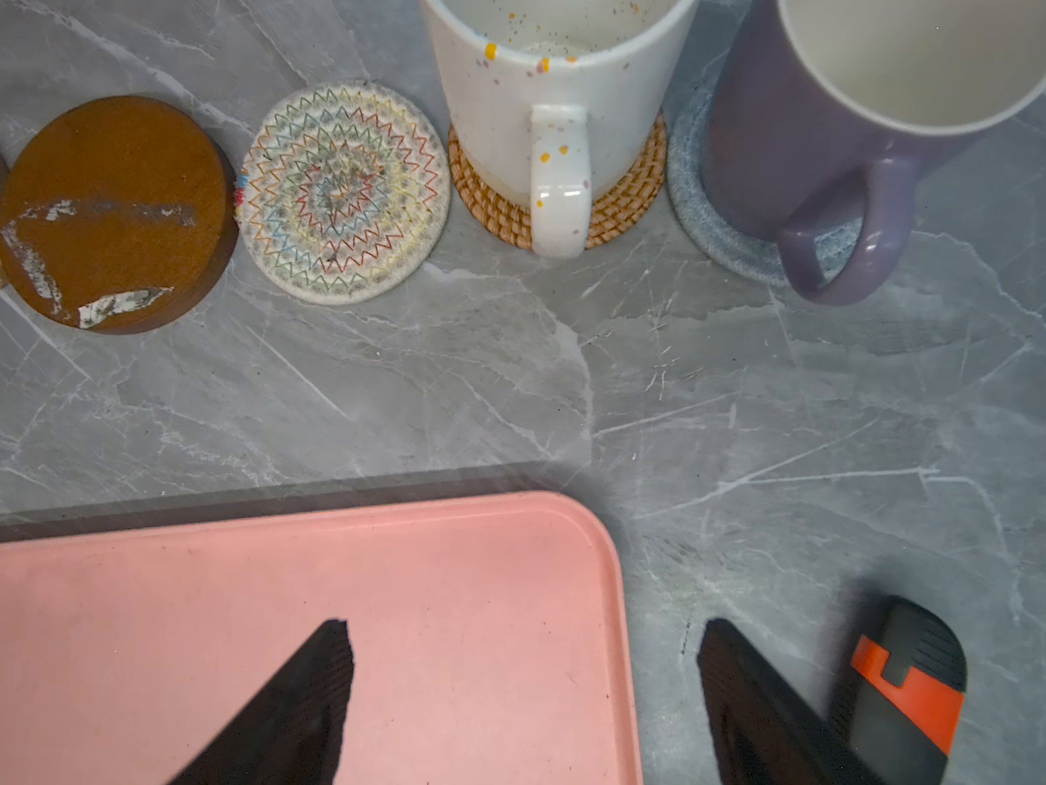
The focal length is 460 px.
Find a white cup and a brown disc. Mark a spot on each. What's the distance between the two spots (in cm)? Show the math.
White cup: pixel (555, 59), depth ≈ 12.3 cm
Brown disc: pixel (115, 220), depth ≈ 21.5 cm
Difference across the image ≈ 20.2 cm
Depth difference = 21.5 - 12.3 = 9.2 cm
Distance = sqrt(difference across the image^2 + depth difference^2) = sqrt(20.2^2 + 9.2^2) = 22.2 cm
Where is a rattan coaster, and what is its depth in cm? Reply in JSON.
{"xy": [627, 200], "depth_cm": 21.8}
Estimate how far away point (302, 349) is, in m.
0.218
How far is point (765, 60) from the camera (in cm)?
14.4
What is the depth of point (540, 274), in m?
0.221
